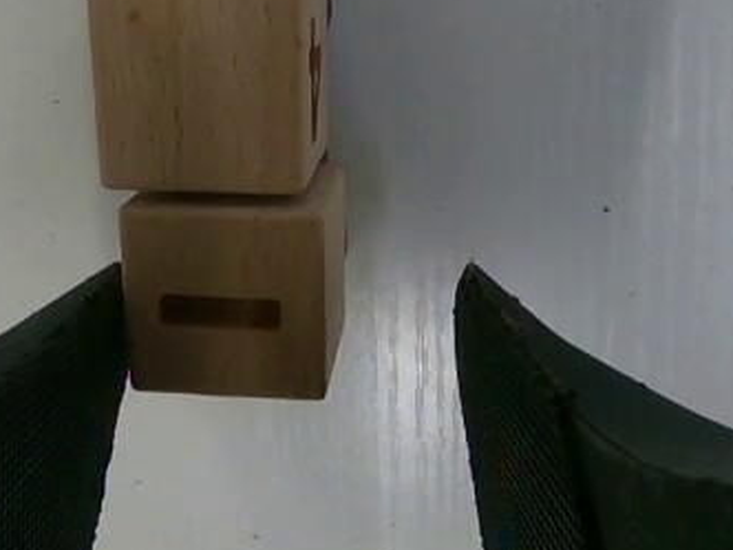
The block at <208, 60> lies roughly 5 cm from the fingertips.
